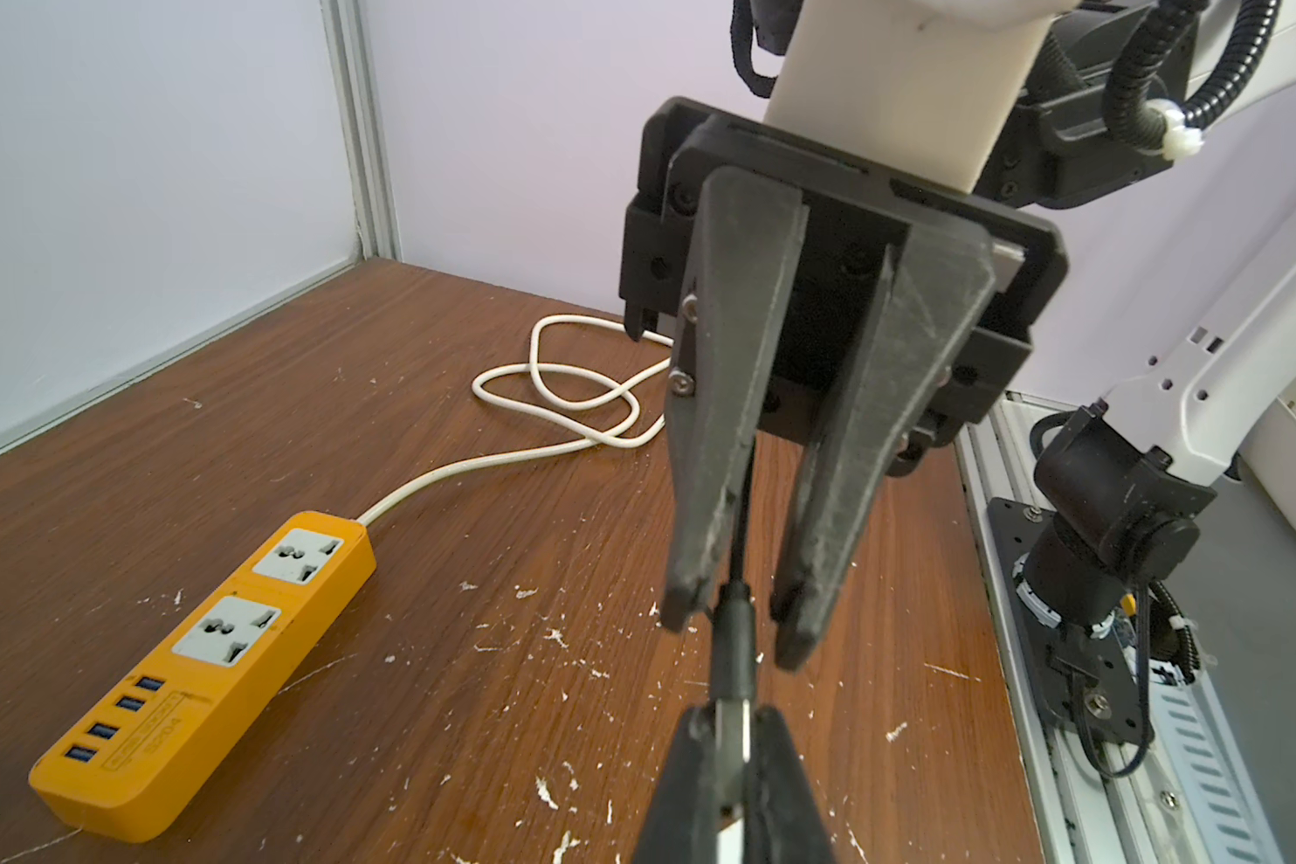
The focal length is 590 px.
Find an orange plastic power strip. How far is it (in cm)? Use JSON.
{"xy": [131, 763], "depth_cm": 25.3}
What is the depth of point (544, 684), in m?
0.34
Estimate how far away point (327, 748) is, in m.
0.30
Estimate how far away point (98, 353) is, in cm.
47.5
